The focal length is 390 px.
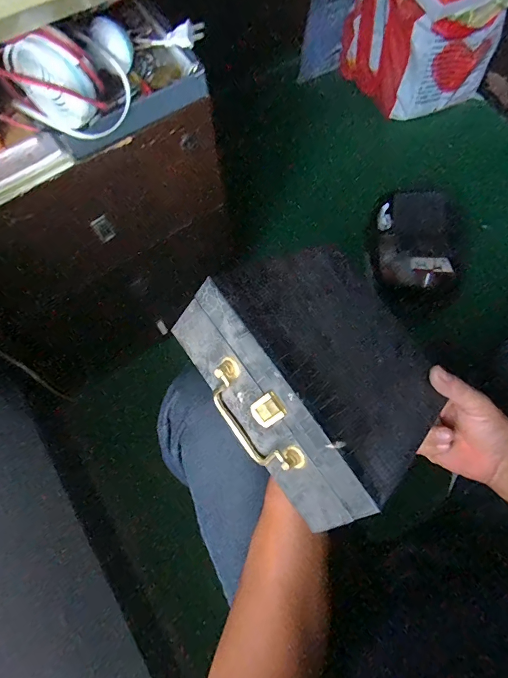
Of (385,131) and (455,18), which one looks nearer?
(455,18)

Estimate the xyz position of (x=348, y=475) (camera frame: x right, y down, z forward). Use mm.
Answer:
(64, 92, 267)

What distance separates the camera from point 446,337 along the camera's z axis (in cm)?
83.2

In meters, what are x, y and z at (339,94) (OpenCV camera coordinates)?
(0.289, -0.825, 1.330)

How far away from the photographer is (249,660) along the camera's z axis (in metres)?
0.317

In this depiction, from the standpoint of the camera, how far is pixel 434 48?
42.19 inches

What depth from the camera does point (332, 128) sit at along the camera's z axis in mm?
1390

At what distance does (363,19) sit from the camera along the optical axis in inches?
44.96

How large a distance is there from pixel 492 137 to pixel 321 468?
147.4cm

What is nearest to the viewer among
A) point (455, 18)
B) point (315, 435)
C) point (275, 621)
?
point (315, 435)

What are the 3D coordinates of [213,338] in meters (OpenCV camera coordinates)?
(-0.032, -0.001, 0.308)

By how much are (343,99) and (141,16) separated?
3.278 ft

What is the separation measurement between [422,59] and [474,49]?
138 mm

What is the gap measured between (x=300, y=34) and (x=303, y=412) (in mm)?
1371

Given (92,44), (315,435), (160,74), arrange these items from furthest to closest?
(160,74) > (92,44) > (315,435)

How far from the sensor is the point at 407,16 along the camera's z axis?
1057mm

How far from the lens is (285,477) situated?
30.4 centimetres

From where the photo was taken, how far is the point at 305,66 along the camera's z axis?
128.3 centimetres

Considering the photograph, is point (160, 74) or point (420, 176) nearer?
point (160, 74)

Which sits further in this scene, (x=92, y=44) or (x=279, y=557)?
(x=92, y=44)

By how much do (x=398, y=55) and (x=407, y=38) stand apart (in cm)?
4.9

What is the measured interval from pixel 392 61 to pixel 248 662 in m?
1.444

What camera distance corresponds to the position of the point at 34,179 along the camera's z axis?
17.97 inches
